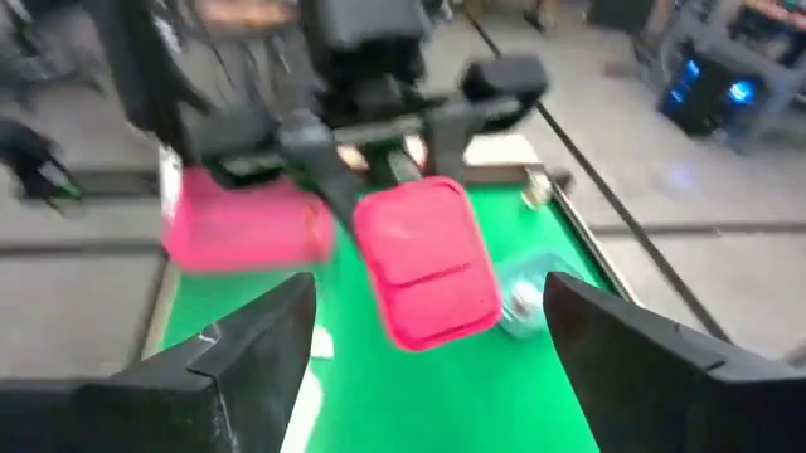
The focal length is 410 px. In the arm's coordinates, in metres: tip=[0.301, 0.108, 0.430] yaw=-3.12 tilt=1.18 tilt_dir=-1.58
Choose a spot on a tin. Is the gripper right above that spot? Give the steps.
Tin: pixel (428, 257)
Spot straight below the gripper: below the picture
Gap right in the picture ≈ 0.003 m
Gap up in the picture ≈ 0.045 m
Picture right, in the arm's axes = (cos(yaw), sin(yaw)) = (cos(-3.12), sin(-3.12)) = (-1.000, -0.022)
Picture up, in the arm's axes = (-sin(yaw), cos(yaw)) = (0.022, -1.000)
Move = gap right · picture right + gap up · picture up = 0.003 · (-1.000, -0.022) + 0.045 · (0.022, -1.000) = (-0.002, -0.045) m
Goal = tip + move = (0.301, 0.108) + (-0.002, -0.045) = (0.299, 0.063) m
Length of the move = √((-0.002)² + (-0.045)²) = 0.045 m
Lined up (within 0.02 m)? 0.045 ≥ 0.02, so no
